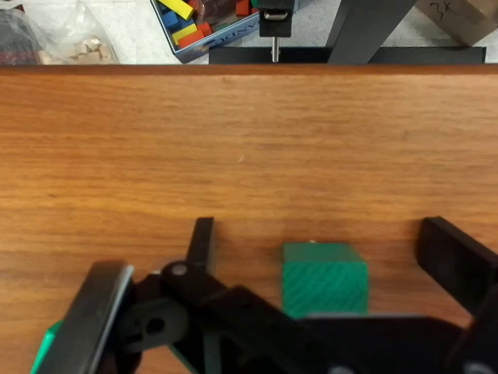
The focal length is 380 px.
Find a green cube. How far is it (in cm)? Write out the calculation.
Pixel: (325, 270)
Edge pixels: (282, 280), (367, 280)
Apparent span = 367 − 282 = 85 px
Real span ≈ 3.1 cm
Distance from the camera = focal length × real span / apparent span = 380 × 3.1 / 85 = 13.9 cm
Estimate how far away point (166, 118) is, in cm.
16.8
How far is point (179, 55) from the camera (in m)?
0.85
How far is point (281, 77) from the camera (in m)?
0.16
